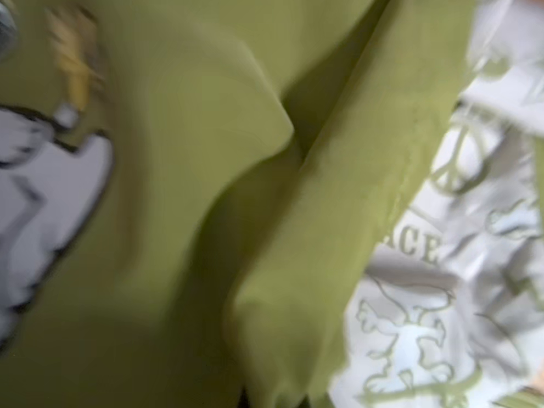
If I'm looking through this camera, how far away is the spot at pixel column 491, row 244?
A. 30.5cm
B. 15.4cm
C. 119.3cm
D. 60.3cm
B
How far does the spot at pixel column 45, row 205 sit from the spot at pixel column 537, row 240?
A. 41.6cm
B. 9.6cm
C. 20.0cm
C
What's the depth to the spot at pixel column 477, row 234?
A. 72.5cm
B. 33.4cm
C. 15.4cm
C
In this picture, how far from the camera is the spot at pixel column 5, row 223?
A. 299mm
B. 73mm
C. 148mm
C
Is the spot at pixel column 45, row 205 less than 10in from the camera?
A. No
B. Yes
B
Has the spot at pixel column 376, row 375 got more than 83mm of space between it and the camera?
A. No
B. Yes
B
